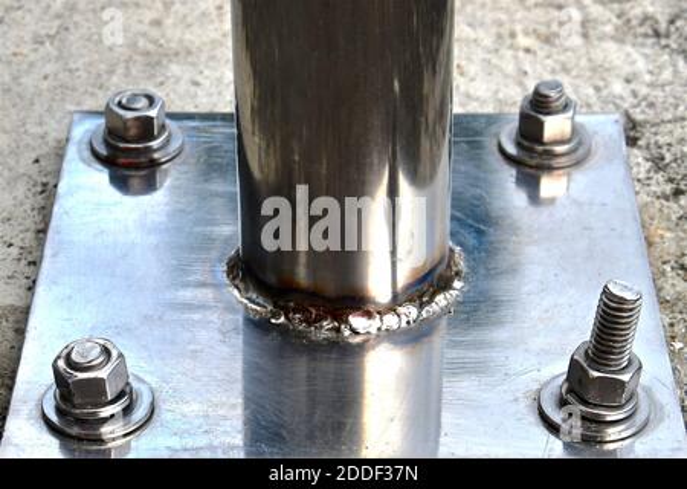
How far should the jaws open to grab the hexagonal nut with washer at 602,379? [centimeters] Answer in JSON. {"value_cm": 1.7}
Do you know how wide the threaded bolt at 614,326 is? [centimeters] Answer in JSON. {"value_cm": 1.0}
Range to the threaded bolt at 614,326? [centimeters] Answer in JSON. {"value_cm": 56.7}
Tell me how far into the scene the hexagonal nut with washer at 602,379 sits, measured from the camera. [centimeters] Answer in JSON. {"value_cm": 57.2}
